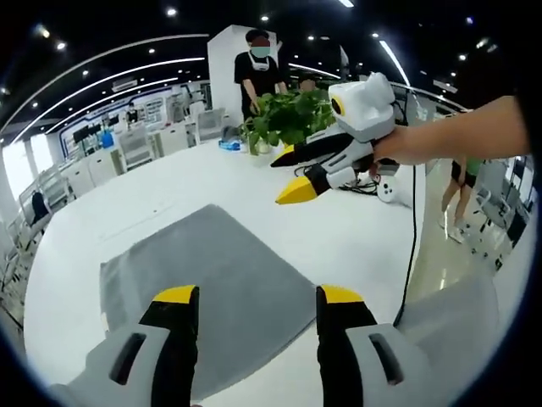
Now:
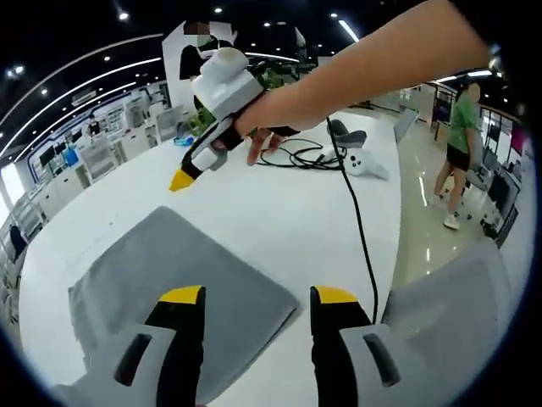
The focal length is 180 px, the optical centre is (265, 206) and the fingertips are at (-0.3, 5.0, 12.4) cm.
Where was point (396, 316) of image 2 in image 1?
[407, 324]
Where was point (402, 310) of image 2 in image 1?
[412, 320]
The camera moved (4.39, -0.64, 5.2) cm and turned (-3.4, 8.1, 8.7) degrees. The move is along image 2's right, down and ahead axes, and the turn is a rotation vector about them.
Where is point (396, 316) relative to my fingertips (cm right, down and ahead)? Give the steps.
Match in image 1: (407, 324)
Lens distortion: too large to triangulate
Depth ≈ 15.9 cm
Right of the camera ≈ 17.8 cm
Down from the camera ≈ 14.9 cm
Offset = (right, down, depth) - fingertips = (17.8, 14.9, 15.9) - (-0.3, 5.0, 12.4) = (18.1, 9.9, 3.5) cm
Is that point where the fingertips would close? no
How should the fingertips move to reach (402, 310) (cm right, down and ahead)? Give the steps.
Match in image 1: (412, 320)
Lens distortion: too large to triangulate
Depth ≈ 16.2 cm
Right of the camera ≈ 19.1 cm
Down from the camera ≈ 14.5 cm
Offset = (right, down, depth) - fingertips = (19.1, 14.5, 16.2) - (-0.3, 5.0, 12.4) = (19.4, 9.5, 3.8) cm
Is that point where the fingertips would close? no
